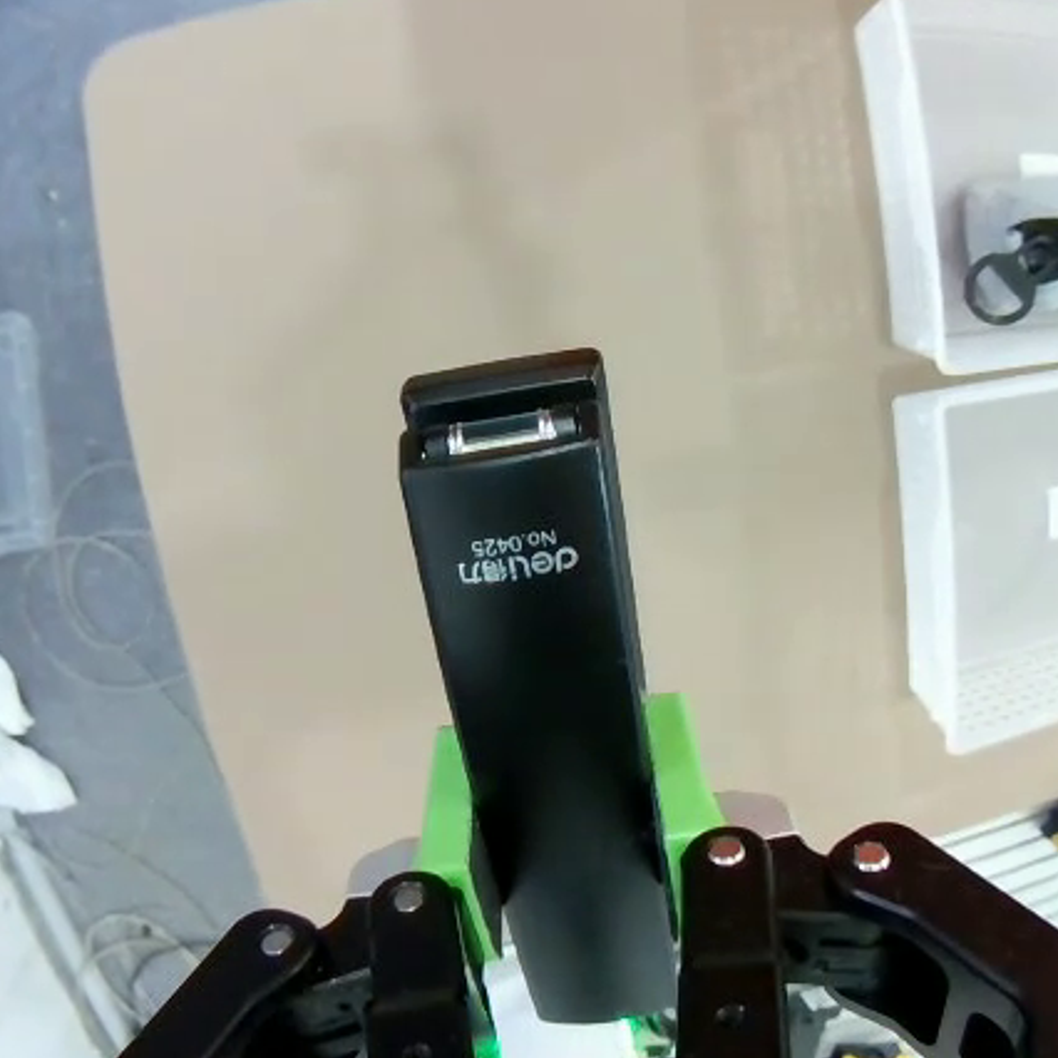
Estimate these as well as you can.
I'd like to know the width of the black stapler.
0.026 metres or so.
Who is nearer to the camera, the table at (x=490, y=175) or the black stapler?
The black stapler is nearer the lens.
